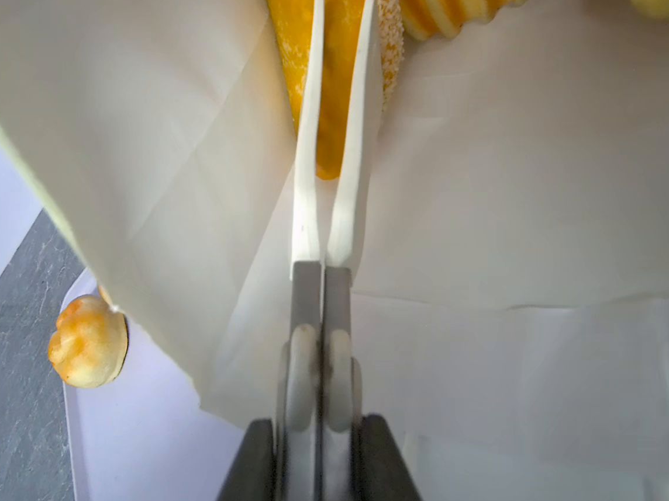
Is the separation between the surface at (213,428) and the camera under 60 cm?
1. No
2. Yes
-> 2
What's the z-distance of the surface at (30,469) from the camera?
1. 97.1 cm
2. 44.2 cm
3. 65.5 cm
4. 144.0 cm
-> 2
Please determine whether the surface at (315,386) is closer to the camera than the surface at (372,361).
1. Yes
2. No
-> 1
